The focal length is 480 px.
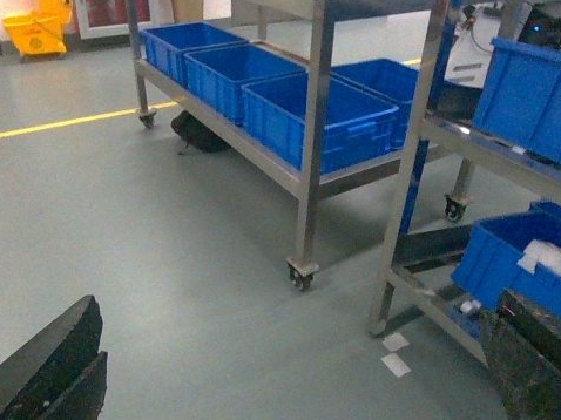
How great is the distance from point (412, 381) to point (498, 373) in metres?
1.28

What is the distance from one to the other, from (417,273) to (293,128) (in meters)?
0.56

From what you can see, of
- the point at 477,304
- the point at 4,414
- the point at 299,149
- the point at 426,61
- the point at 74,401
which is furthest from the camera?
the point at 299,149

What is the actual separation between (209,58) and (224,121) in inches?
17.66

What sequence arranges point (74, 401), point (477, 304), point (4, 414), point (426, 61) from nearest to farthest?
1. point (4, 414)
2. point (74, 401)
3. point (426, 61)
4. point (477, 304)

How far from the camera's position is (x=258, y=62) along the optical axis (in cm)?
202.0

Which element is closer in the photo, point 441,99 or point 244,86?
point 441,99

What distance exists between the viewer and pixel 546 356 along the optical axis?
0.09 m

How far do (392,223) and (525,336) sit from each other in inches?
43.64

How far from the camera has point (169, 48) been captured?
198.8cm

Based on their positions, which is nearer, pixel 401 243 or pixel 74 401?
pixel 74 401

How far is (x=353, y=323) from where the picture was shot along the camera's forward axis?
1.44 metres

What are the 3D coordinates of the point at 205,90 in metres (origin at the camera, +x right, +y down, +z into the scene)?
(-0.291, -0.465, 1.827)

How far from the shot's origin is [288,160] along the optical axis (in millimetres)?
1463

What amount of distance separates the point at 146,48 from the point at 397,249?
1659mm

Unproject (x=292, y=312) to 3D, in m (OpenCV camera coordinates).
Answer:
(0.036, 0.315, 1.468)

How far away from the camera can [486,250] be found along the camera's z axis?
3.688 feet

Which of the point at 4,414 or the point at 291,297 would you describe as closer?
the point at 4,414

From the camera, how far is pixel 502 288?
3.610ft

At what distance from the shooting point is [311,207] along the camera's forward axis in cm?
137.2

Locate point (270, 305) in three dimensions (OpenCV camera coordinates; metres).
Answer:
(-0.032, 0.298, 1.488)

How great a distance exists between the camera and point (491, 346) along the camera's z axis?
0.11 m

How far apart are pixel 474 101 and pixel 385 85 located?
2.879ft
